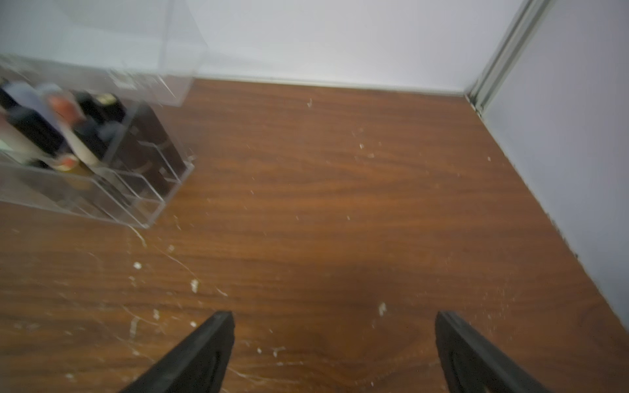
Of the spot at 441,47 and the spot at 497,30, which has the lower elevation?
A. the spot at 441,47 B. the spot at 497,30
A. the spot at 441,47
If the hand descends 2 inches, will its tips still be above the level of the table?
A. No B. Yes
B. Yes
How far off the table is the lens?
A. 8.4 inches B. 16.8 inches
A. 8.4 inches
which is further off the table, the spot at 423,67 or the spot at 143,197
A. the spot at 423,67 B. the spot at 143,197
A. the spot at 423,67
